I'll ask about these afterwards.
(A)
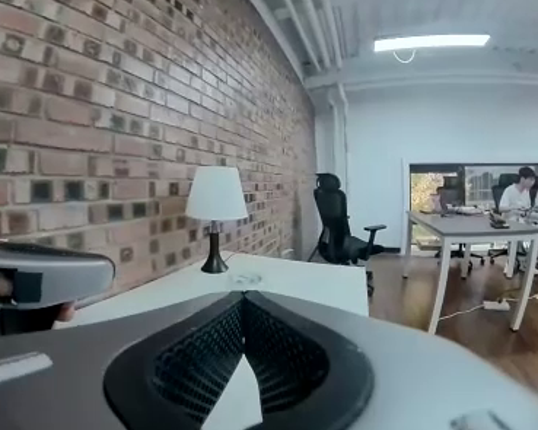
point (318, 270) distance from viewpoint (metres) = 0.77
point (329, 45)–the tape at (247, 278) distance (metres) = 2.76
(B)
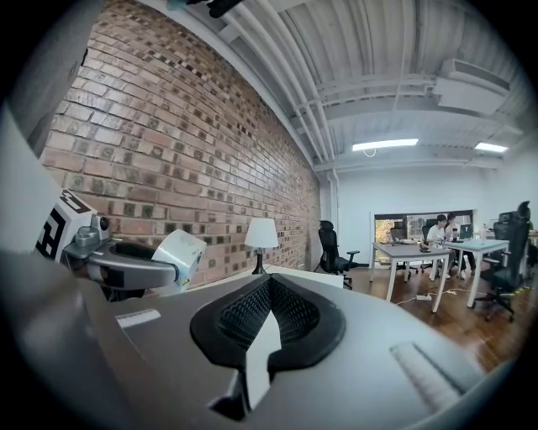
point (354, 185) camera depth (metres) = 2.95
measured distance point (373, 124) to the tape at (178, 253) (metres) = 3.09
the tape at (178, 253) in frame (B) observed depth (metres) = 0.14
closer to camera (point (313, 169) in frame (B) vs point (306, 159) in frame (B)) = point (306, 159) in frame (B)
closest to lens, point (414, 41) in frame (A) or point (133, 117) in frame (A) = point (133, 117) in frame (A)
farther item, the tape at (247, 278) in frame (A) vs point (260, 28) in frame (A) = point (260, 28) in frame (A)
